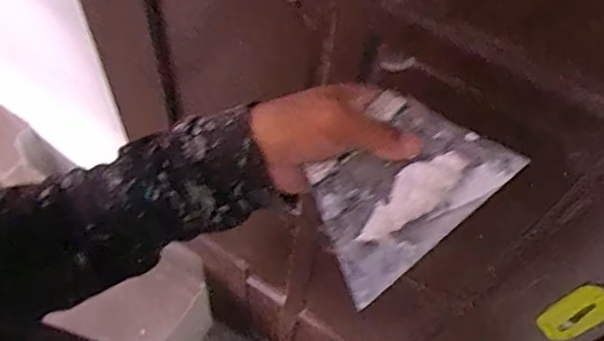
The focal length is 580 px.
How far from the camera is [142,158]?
1.338 feet

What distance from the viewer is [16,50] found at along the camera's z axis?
60.91 inches

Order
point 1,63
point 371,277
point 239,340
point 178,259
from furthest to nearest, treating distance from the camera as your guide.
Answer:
point 239,340 > point 1,63 > point 178,259 > point 371,277

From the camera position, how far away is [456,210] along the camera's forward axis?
0.39 meters

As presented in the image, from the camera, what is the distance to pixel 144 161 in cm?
40.7

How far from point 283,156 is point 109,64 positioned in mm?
1296

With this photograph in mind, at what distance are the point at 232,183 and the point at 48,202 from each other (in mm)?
134

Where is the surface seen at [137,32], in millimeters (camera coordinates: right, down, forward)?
(-406, -339, 1427)

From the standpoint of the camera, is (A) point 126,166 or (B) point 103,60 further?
(B) point 103,60

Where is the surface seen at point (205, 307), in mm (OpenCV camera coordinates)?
(-293, 412, 1750)

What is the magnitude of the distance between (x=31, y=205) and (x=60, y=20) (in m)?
1.16

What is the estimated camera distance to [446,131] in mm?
403

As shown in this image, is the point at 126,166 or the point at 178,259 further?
the point at 178,259

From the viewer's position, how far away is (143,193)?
406 millimetres

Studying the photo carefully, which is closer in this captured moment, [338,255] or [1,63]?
[338,255]

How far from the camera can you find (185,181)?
0.40m

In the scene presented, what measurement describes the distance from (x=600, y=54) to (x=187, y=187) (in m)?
0.36

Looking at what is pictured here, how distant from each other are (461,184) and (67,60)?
141.0 centimetres

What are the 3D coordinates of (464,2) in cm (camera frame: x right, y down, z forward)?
(13.7, -14.1, 48.6)

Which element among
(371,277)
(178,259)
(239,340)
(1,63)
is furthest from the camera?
(239,340)

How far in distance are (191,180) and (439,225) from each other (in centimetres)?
17.3

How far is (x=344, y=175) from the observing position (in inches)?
15.88

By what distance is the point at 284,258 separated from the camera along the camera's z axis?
4.432 ft
